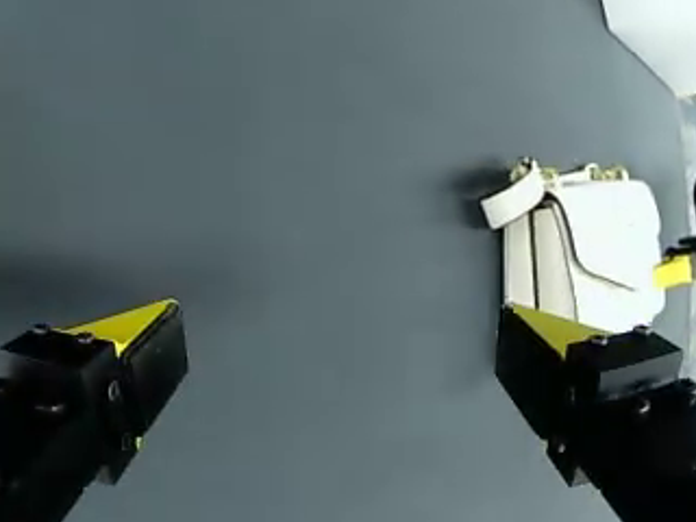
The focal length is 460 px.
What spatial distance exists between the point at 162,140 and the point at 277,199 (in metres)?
0.06

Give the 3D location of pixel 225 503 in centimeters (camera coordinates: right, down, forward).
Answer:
(-6.0, 12.8, 20.7)

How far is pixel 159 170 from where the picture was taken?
7.25 inches

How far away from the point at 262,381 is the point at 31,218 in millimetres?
128

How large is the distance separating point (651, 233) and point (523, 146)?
0.17 m

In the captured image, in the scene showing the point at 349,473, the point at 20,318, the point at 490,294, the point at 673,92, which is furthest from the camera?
the point at 673,92

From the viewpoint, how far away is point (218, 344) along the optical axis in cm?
20.4

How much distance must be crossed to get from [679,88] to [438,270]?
26.19 inches

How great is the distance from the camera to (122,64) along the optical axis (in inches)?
6.67

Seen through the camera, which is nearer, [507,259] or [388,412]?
[388,412]

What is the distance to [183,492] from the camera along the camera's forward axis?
19.5 centimetres

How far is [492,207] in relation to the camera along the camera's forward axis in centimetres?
27.1

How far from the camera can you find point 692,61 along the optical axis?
1.623 feet

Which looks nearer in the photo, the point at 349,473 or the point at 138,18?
the point at 138,18

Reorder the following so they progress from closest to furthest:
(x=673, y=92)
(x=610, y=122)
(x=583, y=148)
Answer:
(x=583, y=148), (x=610, y=122), (x=673, y=92)

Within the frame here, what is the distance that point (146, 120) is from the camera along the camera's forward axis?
0.18 metres

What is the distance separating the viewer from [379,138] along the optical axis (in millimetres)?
252

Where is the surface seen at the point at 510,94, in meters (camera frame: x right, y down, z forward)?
(0.129, -0.125, 0.328)

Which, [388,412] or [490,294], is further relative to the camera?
[490,294]

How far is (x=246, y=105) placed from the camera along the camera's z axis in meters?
0.20

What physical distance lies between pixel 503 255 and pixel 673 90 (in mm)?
608

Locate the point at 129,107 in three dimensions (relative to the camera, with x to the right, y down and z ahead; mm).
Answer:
(-94, -62, 174)

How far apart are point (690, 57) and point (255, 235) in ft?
2.15
